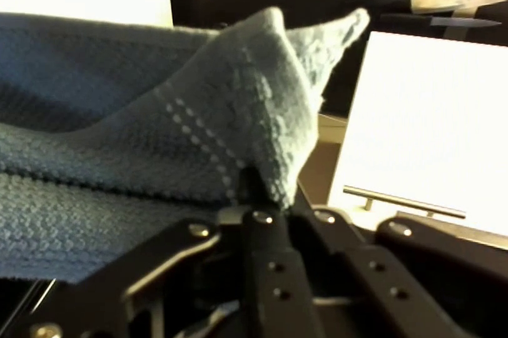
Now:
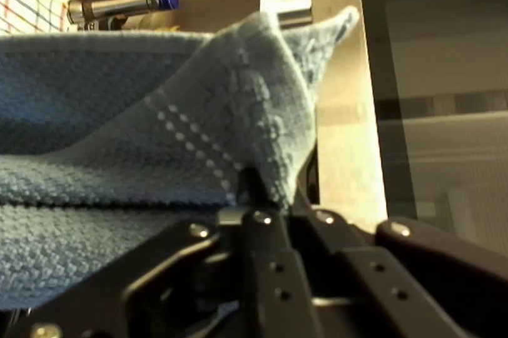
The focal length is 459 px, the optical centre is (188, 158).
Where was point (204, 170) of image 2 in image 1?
moved
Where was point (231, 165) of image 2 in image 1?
moved
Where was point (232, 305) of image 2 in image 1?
on the gripper
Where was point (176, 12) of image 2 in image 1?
hidden
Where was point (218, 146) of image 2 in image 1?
moved
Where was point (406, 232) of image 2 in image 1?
on the gripper
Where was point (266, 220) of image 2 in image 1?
on the gripper
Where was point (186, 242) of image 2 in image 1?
on the gripper
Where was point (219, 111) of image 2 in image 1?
moved
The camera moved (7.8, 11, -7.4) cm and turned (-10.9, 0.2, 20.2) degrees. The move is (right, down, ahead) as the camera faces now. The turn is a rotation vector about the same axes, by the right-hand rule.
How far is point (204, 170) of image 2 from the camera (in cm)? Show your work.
Match in image 1: it moved, so can't triangulate
Depth ≈ 15.3 cm
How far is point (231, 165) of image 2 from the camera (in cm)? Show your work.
Match in image 1: it moved, so can't triangulate
Depth ≈ 15.0 cm
